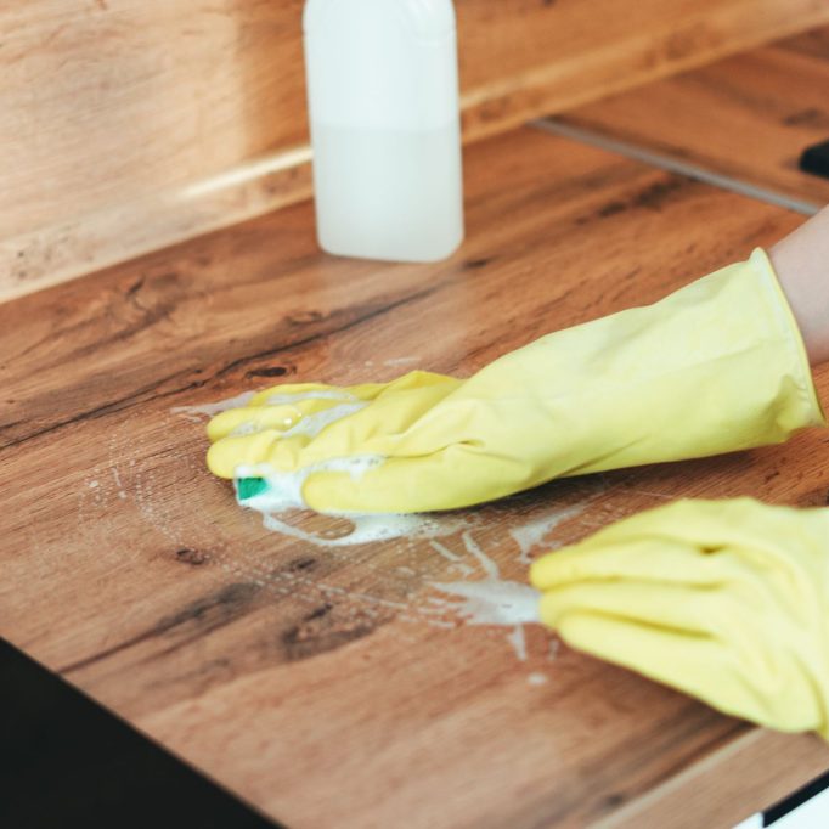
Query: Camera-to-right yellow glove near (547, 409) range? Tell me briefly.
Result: 112.9 cm, roughly.
